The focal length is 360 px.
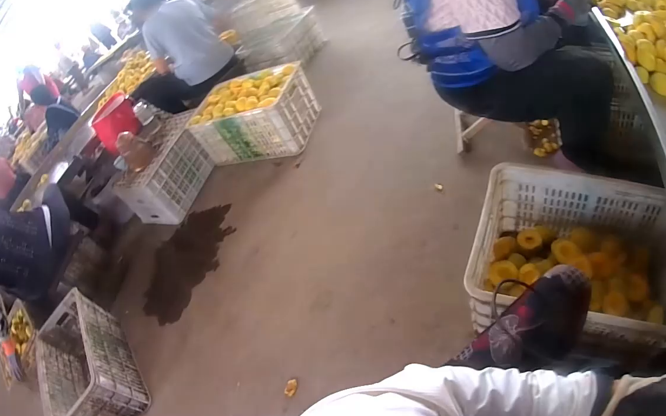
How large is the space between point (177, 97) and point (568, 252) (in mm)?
2064

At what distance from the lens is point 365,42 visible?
2.319m

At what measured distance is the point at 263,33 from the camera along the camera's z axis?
2.043 metres

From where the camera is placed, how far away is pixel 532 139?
3.824ft

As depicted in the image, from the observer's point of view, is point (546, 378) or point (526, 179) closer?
point (546, 378)

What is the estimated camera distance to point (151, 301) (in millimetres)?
1292

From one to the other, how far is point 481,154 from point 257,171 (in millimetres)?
957

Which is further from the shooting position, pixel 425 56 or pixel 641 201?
pixel 425 56

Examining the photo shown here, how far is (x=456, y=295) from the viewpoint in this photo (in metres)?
0.934

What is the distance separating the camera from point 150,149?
1479 mm

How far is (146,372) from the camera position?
3.542 feet

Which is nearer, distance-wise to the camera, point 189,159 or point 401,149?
point 401,149

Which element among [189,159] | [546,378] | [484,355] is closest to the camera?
[546,378]

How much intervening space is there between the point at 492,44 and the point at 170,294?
1348mm

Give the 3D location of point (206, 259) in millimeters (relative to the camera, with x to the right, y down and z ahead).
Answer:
(-490, 194, 1329)

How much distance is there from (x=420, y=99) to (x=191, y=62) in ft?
4.132

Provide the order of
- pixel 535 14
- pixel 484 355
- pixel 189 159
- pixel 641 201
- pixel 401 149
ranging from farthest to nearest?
1. pixel 189 159
2. pixel 401 149
3. pixel 535 14
4. pixel 641 201
5. pixel 484 355

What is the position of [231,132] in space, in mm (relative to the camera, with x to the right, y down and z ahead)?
(-443, -333, 1512)

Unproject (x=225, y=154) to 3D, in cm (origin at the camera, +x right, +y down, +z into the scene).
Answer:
(-50.5, -25.7, 164.7)

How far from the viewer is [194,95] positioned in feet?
6.710

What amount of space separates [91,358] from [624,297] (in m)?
1.522

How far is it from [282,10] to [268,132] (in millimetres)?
1099

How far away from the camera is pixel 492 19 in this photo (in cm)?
68.4
